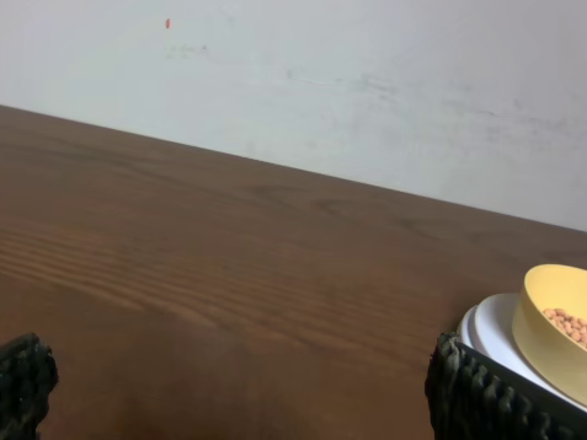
Q: how much further forward from the gripper tips to the small pale yellow bowl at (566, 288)
In centimetres, please.
A: That'd be 19.2 cm.
Q: Is the small pale yellow bowl on the left or right of the gripper as seen in the photo?
A: Easy: right.
